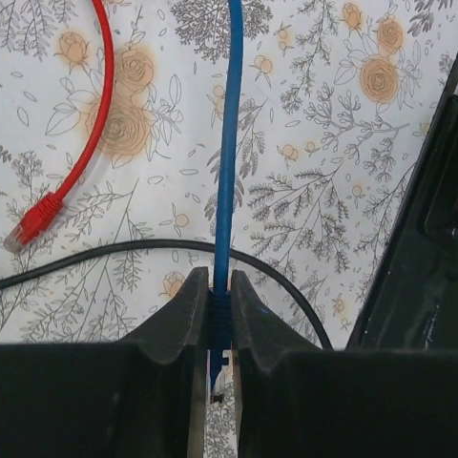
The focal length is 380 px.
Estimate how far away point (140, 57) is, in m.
0.256
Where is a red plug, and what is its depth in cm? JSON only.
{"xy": [41, 215], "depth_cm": 23.2}
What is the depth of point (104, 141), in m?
0.249
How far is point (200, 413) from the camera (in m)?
0.106
